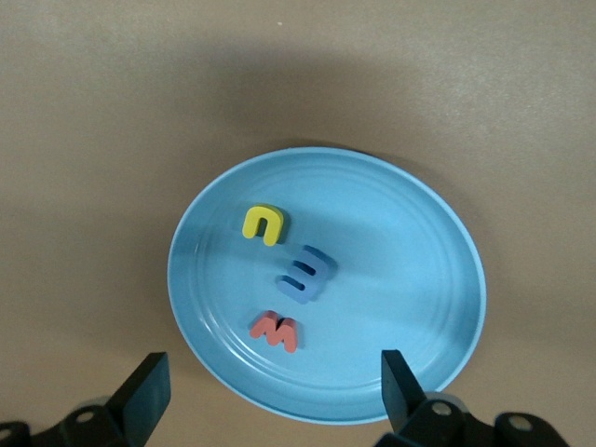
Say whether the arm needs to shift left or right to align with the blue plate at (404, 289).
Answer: Right.
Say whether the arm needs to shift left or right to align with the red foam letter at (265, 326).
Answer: Left.
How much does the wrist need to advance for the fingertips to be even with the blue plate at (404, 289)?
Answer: 6.9 centimeters.
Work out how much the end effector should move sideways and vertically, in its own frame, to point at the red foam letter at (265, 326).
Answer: 1.2 centimeters to the left; 2.2 centimeters down.
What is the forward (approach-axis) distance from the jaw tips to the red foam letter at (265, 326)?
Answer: 8.9 centimeters.
